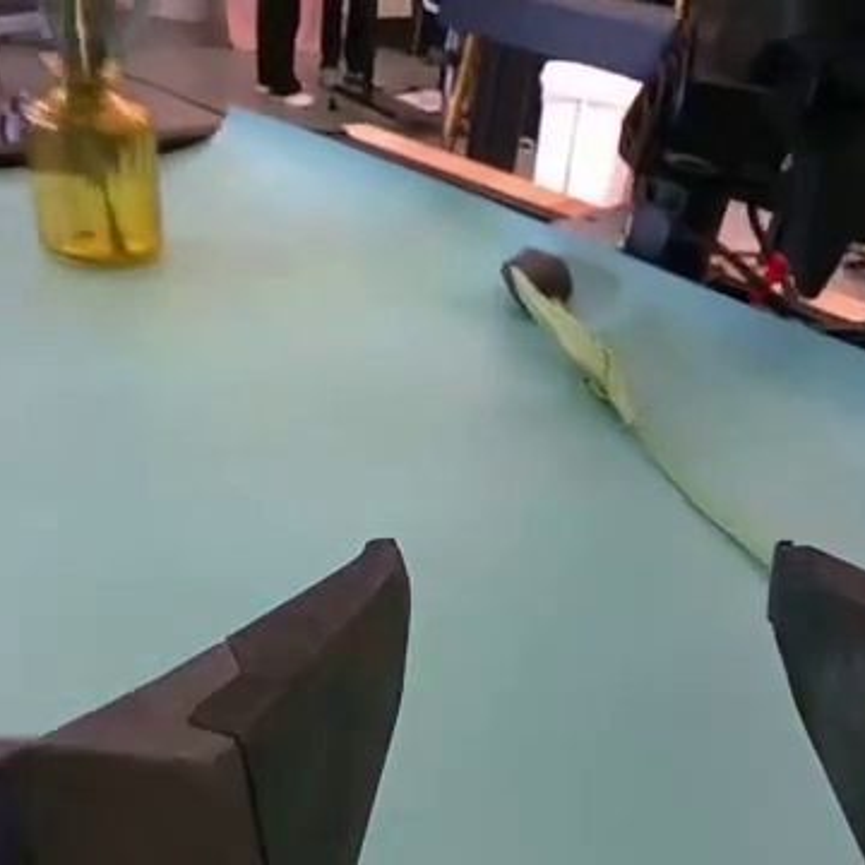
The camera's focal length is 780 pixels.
How far away is the loose dark tulip at 544,277 from the hand's fingertips? Use mm. No need to be exact. Tell me briefly. Answer: My estimate: 346 mm.
